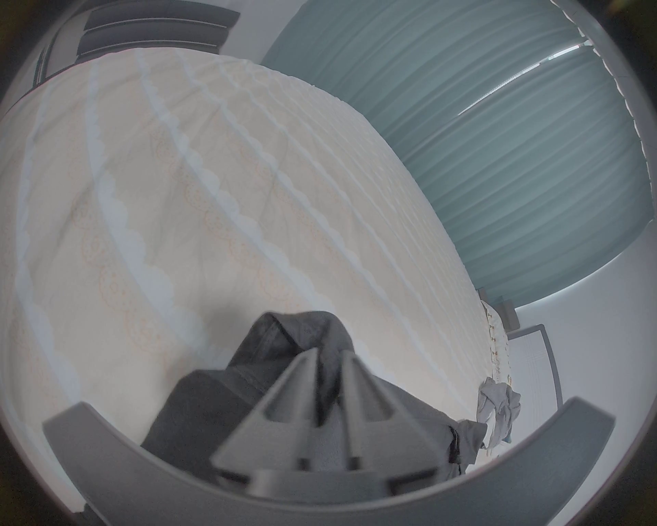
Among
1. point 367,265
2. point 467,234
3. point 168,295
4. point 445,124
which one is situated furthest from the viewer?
point 467,234

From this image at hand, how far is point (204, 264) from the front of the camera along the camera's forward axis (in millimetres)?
96

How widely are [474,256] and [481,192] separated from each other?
0.508 m

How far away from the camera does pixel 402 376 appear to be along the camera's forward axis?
17.0 cm

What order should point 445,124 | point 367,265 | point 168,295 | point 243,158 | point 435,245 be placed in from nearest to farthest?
point 168,295, point 243,158, point 367,265, point 435,245, point 445,124

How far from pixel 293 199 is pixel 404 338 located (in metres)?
0.207

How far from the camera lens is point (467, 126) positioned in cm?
77.6

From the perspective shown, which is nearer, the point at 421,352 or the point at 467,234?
the point at 421,352

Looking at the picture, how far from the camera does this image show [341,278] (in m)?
0.171

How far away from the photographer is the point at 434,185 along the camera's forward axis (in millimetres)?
1089

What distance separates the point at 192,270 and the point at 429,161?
1413 mm

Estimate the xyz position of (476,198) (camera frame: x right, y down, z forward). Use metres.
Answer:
(1.056, -0.459, 0.978)

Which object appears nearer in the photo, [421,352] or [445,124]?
[421,352]

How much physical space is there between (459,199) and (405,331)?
1.308 m

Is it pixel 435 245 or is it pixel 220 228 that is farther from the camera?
pixel 435 245

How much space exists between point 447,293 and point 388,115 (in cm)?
124.4

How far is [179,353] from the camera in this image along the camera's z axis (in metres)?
0.069

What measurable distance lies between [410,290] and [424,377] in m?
0.129

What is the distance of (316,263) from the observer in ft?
0.520

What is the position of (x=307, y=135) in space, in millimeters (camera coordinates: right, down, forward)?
(-32, -212, 256)

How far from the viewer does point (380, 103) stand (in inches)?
37.23

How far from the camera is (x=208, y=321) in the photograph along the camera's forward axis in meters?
0.085

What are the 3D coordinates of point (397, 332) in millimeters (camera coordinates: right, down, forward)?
(84, 82, 196)
